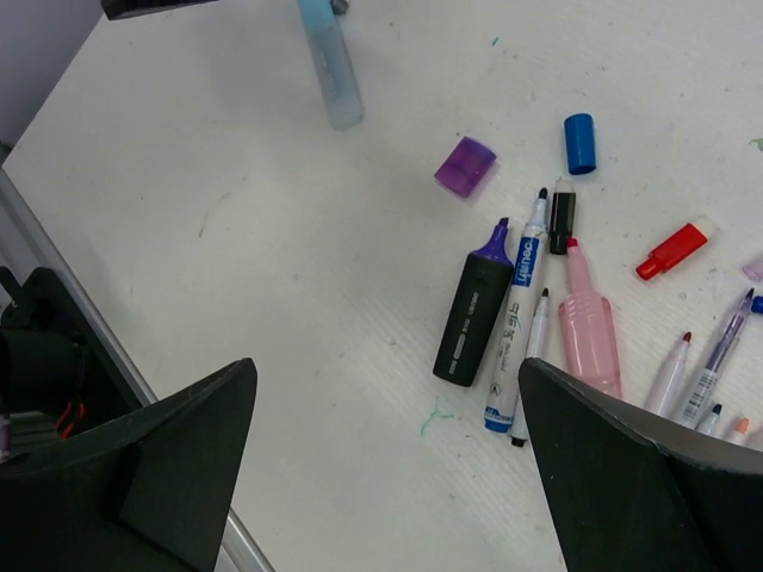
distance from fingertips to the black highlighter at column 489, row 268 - 129 mm.
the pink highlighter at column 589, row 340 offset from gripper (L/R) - Right by 103 mm.
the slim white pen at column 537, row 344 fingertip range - 135 mm.
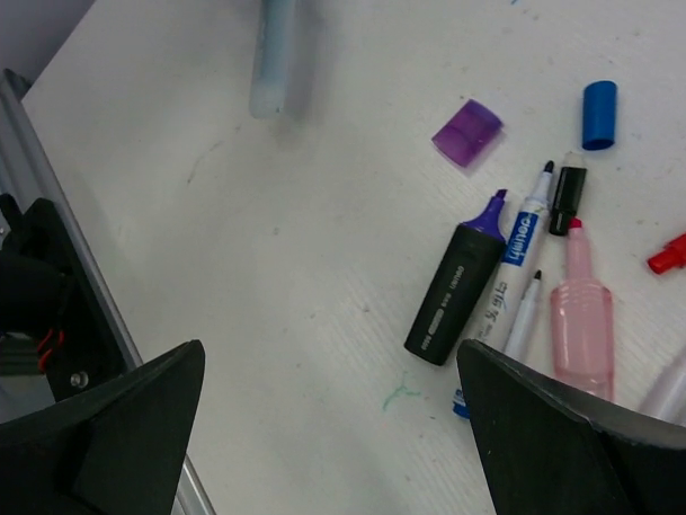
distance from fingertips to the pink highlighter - 130 mm.
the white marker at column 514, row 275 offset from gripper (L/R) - Right by 91 mm.
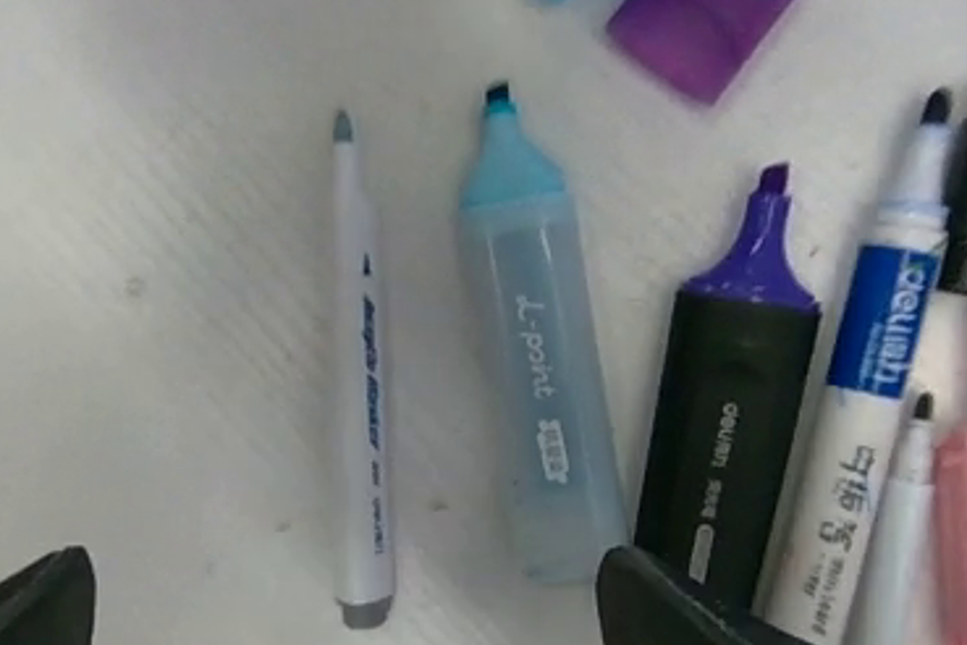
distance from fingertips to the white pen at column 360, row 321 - 86 mm.
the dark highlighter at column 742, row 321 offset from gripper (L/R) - Right by 75 mm.
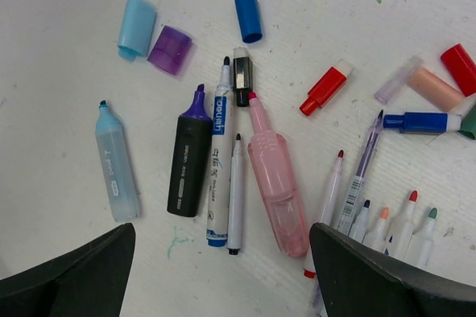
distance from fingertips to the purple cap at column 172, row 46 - 154 mm.
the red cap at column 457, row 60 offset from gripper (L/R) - Right by 141 mm.
